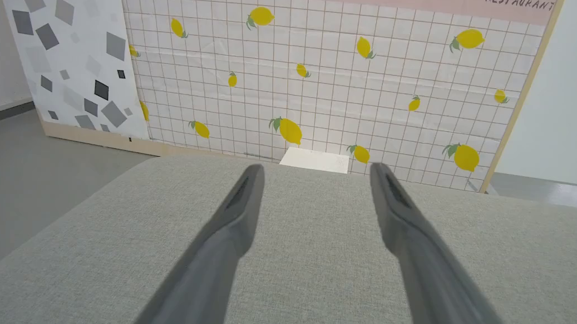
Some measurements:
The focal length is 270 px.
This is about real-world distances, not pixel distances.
Length of the straight line joining point (152, 167) and point (114, 162)? Tell me briefly. It's about 0.819 m.
What's the distance from my viewpoint to point (365, 212)? Tell me briefly. I'd estimate 0.336 m.
How far is point (554, 68) from me, looking through this camera? Tell me briefly. That's 0.806 m.
Point (373, 14) and point (114, 162): which of them is farther from the lens? Tell me briefly. Point (114, 162) is further.
Estimate the camera's range to point (131, 310). Tell me briefly. It's about 0.229 m away.
How far apart are point (365, 212) and point (554, 68) in real space, point to point? Tell me briefly. 0.990 m
How far into the scene is point (152, 167), counting from the camera? Tell me briefly. That's 0.454 m.
